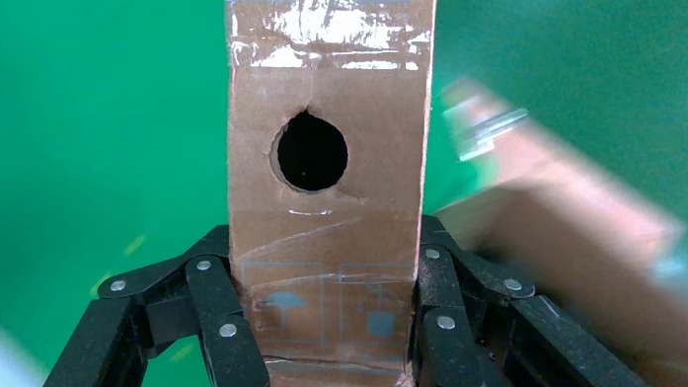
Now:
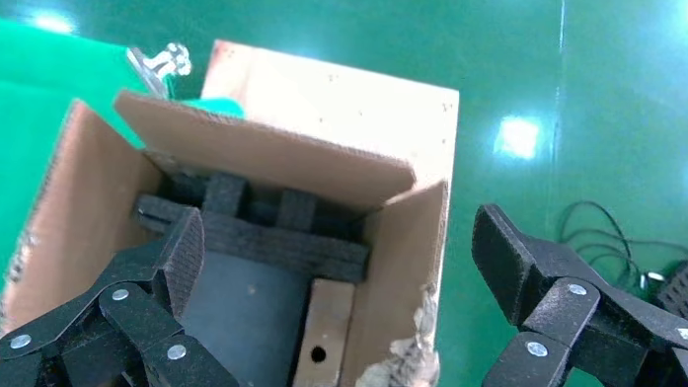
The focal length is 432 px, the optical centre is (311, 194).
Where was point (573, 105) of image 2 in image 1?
out of view
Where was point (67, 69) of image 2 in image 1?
hidden
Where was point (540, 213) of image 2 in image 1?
out of view
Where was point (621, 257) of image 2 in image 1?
out of view
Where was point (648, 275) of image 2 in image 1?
out of view
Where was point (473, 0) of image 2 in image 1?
out of view
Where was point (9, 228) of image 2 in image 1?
hidden
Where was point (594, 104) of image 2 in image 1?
out of view
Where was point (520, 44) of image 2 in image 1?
out of view
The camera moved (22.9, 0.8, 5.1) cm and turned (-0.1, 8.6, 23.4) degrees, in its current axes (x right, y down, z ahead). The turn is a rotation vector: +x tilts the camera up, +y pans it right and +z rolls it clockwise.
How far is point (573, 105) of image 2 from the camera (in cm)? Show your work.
In image 1: out of view, so can't triangulate
Depth: about 52.3 cm
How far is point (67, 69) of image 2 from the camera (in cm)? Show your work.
In image 1: hidden, so can't triangulate
Depth: about 47.0 cm
